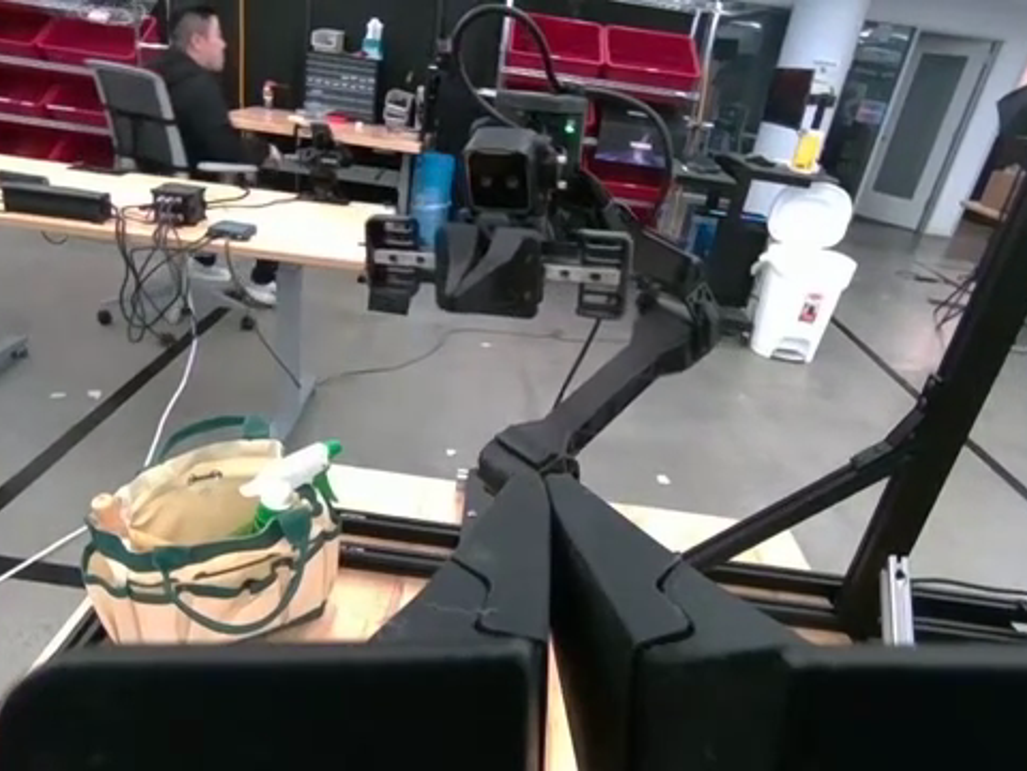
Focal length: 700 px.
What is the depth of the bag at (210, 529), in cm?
54.8
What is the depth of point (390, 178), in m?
4.327
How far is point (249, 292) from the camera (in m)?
3.384
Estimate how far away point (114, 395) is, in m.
2.631
